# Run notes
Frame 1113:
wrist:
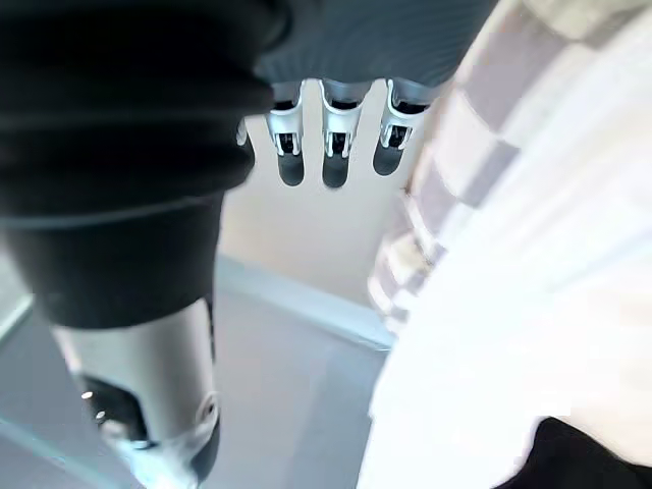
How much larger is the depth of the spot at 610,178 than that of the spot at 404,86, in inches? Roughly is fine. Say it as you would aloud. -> Three inches.
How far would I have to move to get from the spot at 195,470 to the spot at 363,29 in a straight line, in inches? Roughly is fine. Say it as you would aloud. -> Five inches.
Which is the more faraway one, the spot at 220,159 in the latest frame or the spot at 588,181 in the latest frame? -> The spot at 588,181 in the latest frame.
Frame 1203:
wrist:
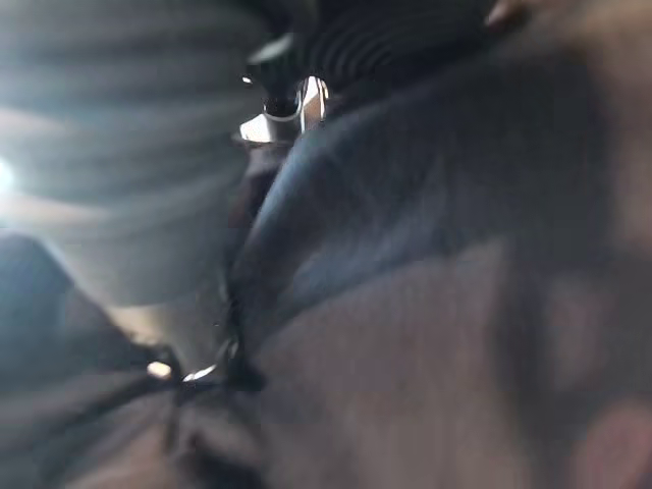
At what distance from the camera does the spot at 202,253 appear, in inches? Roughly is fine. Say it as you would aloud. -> Three inches.
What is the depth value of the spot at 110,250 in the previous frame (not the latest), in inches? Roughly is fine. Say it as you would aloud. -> Two inches.
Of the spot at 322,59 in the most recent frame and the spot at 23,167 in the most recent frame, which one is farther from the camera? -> The spot at 322,59 in the most recent frame.
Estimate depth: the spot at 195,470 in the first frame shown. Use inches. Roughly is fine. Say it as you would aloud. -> Four inches.
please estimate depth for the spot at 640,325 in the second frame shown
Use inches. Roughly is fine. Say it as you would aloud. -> Three inches.
